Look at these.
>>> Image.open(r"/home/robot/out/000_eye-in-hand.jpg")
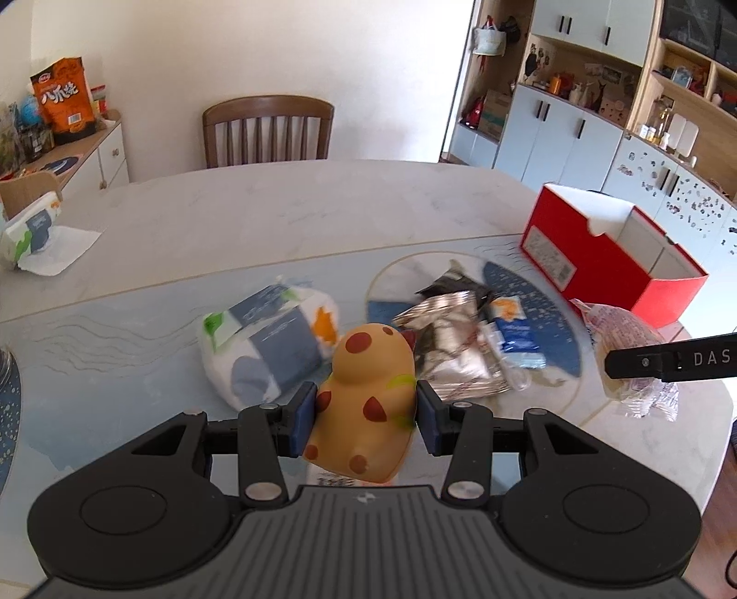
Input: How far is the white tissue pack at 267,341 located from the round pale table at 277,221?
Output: around 246 mm
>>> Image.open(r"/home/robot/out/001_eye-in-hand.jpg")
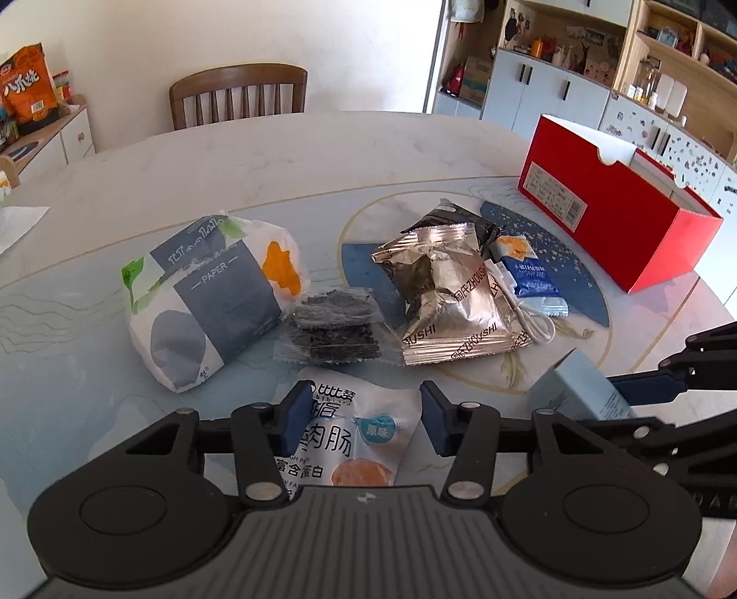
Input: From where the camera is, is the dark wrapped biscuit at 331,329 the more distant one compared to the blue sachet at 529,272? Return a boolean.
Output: false
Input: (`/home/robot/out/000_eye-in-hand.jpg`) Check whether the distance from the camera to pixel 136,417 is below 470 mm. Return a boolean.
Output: true
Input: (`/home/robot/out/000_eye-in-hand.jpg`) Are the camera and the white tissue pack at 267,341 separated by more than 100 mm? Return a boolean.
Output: true
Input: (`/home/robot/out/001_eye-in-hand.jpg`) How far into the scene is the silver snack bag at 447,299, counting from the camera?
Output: around 189 mm
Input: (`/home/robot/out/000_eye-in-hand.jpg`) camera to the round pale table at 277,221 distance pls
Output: around 435 mm
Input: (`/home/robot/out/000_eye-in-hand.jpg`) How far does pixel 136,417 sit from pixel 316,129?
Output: around 1145 mm
